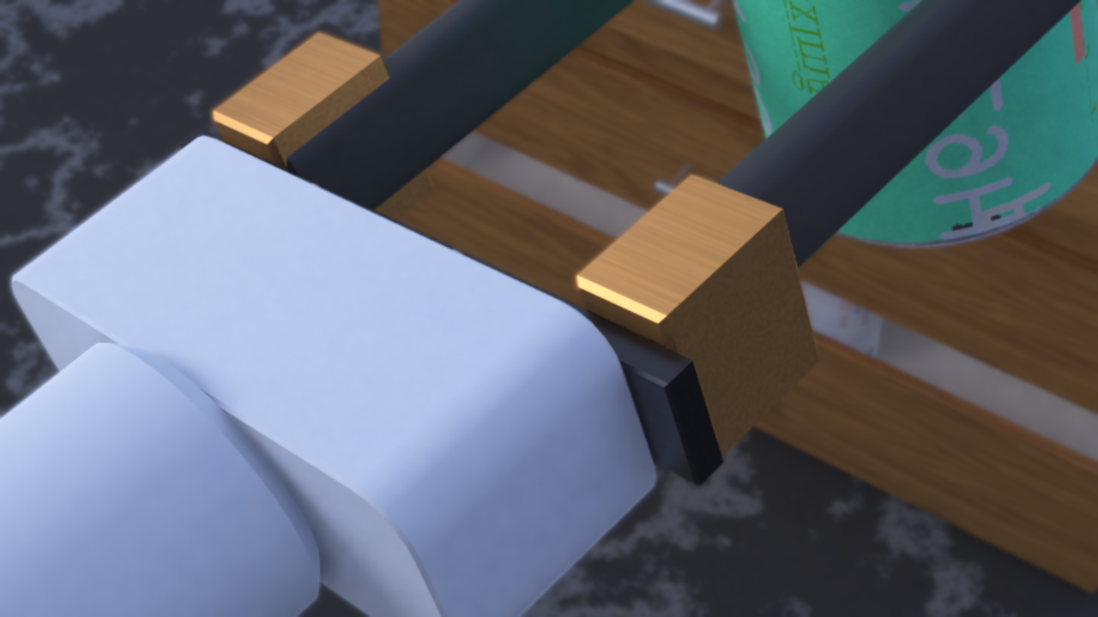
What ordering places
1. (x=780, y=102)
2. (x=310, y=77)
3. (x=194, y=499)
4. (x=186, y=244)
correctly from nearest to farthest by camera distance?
(x=194, y=499) → (x=186, y=244) → (x=310, y=77) → (x=780, y=102)

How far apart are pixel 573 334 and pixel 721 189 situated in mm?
34

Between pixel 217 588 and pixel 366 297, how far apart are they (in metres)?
0.045

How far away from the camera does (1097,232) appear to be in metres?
1.338

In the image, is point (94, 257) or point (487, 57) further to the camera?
point (487, 57)

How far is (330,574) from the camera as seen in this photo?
276mm

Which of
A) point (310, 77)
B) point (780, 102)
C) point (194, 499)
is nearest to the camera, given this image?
point (194, 499)

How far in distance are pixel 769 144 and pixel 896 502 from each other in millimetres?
1343

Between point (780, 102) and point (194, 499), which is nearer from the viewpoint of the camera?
point (194, 499)

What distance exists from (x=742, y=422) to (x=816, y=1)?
0.296 ft

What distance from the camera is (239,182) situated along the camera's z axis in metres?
0.301

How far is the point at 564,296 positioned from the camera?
1680mm

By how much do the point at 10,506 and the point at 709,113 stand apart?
1.271 m

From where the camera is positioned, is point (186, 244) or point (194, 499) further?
point (186, 244)

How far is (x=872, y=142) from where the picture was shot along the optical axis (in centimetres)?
29.6

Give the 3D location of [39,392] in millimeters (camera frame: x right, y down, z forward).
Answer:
(-71, 12, 268)

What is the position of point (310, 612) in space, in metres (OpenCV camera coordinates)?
(-0.188, 0.240, 1.521)

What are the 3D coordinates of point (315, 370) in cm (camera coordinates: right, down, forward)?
(-3.2, 0.8, 26.2)

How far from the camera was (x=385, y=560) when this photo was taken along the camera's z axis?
252mm

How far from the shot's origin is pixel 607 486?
10.42 inches

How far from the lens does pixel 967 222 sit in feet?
1.171

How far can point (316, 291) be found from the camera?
0.902ft

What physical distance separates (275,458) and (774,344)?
7.3 cm
